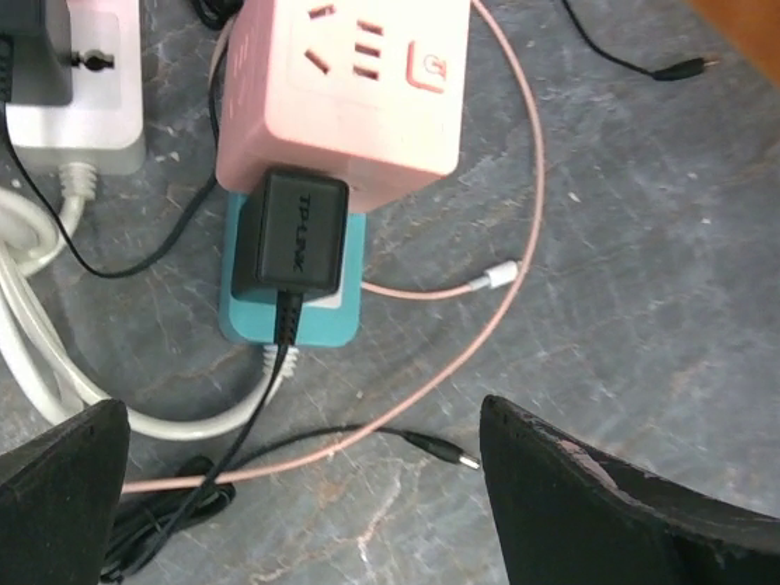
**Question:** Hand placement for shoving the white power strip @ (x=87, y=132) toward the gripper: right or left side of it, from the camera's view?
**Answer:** Left

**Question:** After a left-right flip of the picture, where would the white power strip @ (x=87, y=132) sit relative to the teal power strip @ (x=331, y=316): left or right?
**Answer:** Right

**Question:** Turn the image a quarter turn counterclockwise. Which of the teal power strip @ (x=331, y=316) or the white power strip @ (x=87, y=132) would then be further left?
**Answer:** The white power strip

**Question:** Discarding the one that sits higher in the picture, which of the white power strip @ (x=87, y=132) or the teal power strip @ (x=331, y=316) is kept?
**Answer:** The teal power strip

